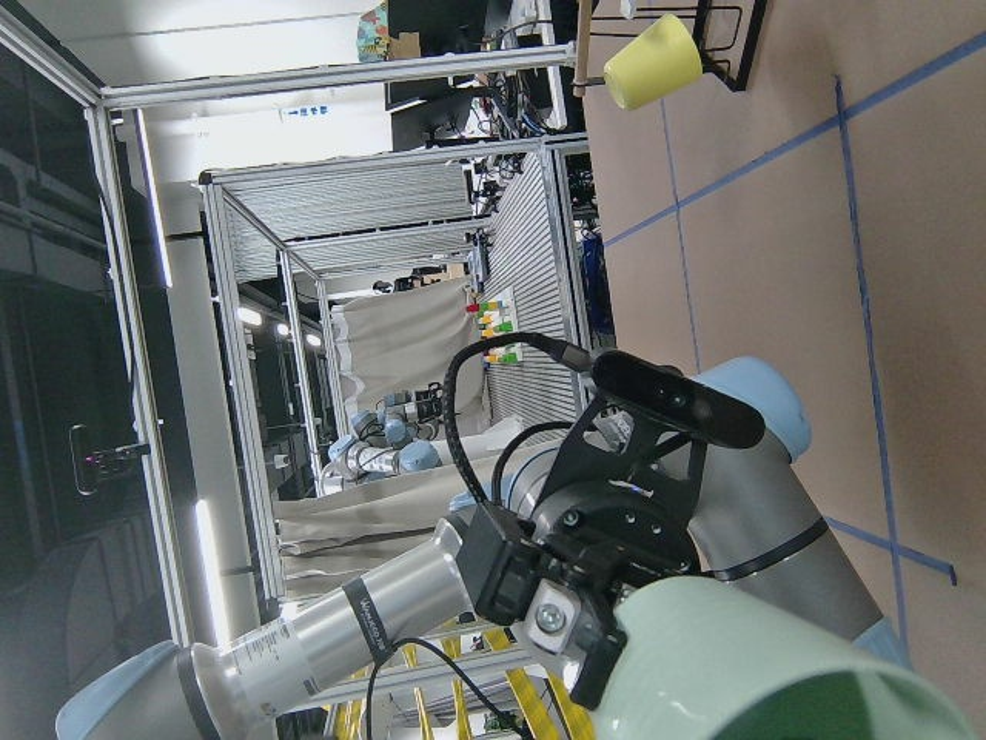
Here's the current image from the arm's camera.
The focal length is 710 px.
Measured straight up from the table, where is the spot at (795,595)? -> approx. 22.5 cm
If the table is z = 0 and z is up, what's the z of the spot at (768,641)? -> approx. 32.5 cm
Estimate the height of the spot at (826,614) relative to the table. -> approx. 21.2 cm
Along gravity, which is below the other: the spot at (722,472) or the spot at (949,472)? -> the spot at (949,472)
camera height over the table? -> approx. 40.7 cm
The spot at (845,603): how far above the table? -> approx. 19.9 cm
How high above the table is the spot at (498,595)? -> approx. 39.2 cm
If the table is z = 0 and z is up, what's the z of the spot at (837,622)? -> approx. 20.7 cm
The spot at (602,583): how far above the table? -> approx. 35.3 cm
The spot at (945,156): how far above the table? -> approx. 0.0 cm
